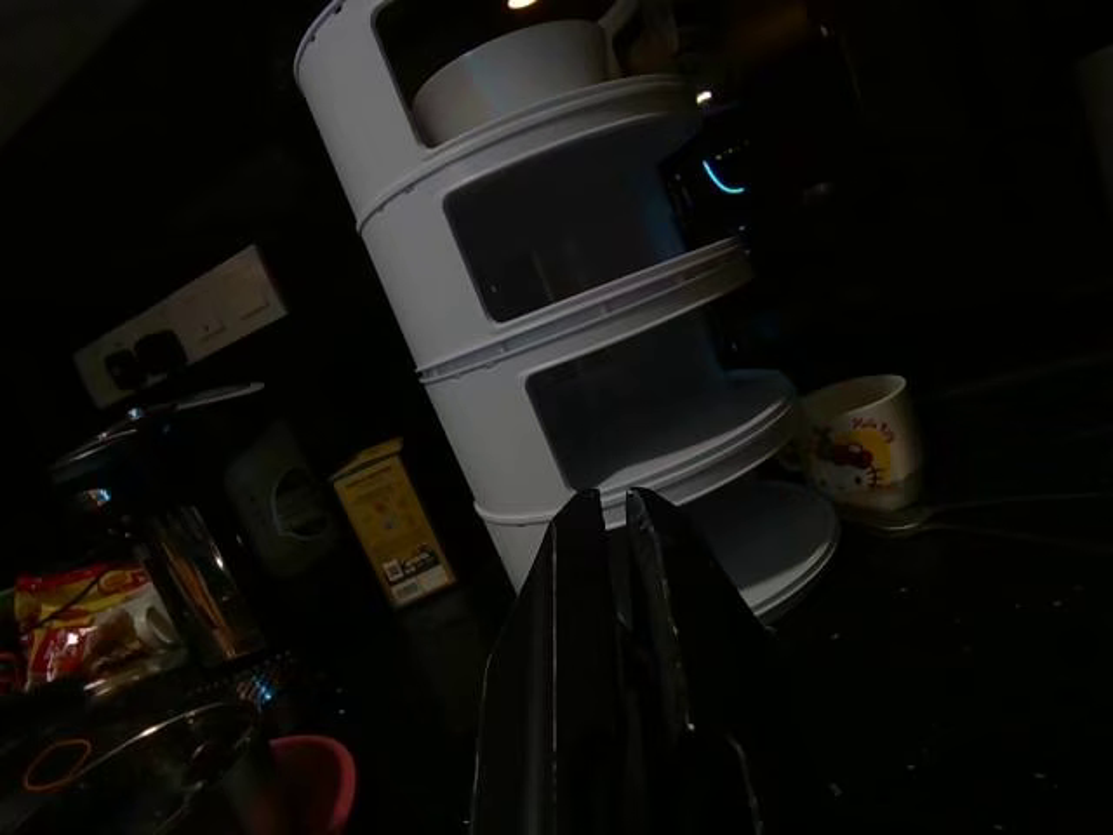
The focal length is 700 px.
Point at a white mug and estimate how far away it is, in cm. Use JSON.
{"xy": [859, 442], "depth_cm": 48.3}
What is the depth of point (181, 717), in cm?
44.3
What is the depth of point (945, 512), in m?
0.464
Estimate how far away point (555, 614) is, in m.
0.075
